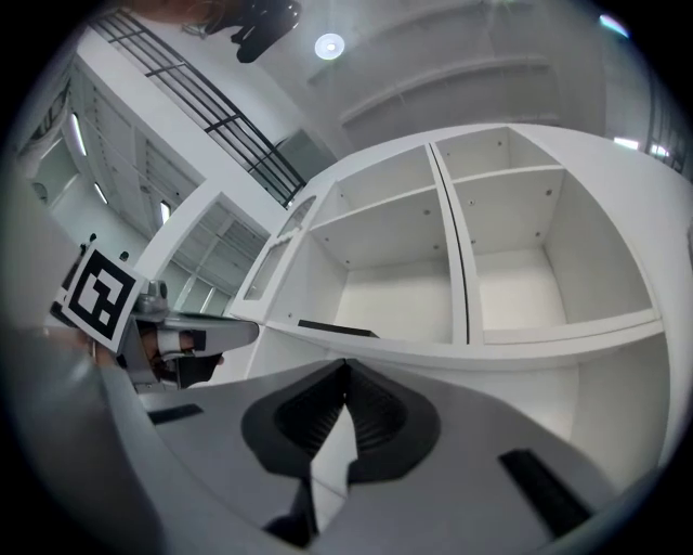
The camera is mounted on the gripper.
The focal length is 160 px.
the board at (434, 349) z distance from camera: 0.156m
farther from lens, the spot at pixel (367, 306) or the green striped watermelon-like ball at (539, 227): not in the image
